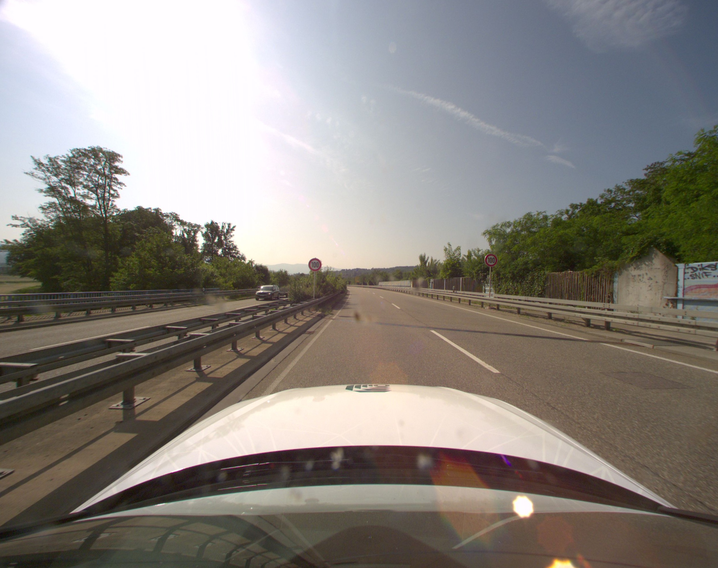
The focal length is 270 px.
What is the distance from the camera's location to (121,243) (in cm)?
4849

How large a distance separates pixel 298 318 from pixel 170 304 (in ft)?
45.1

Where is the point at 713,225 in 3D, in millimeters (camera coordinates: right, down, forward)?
(10463, -1667, 8045)

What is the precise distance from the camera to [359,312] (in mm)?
15112

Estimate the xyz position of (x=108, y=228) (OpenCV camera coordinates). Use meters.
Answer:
(-44.41, -9.25, 46.68)

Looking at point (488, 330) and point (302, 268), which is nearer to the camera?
point (488, 330)

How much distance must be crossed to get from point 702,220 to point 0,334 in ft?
79.2

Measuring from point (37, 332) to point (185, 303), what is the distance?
450 inches

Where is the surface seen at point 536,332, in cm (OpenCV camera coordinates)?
(535, 152, 836)

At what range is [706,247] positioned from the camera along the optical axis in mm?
8915

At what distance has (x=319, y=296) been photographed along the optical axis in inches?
644

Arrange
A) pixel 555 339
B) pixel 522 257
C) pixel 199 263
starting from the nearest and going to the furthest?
pixel 555 339
pixel 522 257
pixel 199 263

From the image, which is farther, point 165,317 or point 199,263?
point 199,263

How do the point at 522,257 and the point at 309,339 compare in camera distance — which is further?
the point at 522,257

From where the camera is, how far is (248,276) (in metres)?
39.2

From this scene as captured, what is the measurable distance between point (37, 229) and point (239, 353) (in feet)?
291

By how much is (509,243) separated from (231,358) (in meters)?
18.3

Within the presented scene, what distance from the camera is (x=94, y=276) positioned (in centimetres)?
4450

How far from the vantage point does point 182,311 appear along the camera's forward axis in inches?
689

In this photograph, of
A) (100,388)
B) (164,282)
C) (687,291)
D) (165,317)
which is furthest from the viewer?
(164,282)

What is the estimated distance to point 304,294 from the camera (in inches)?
623

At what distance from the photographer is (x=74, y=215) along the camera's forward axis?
45.1 m

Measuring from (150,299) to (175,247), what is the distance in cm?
931
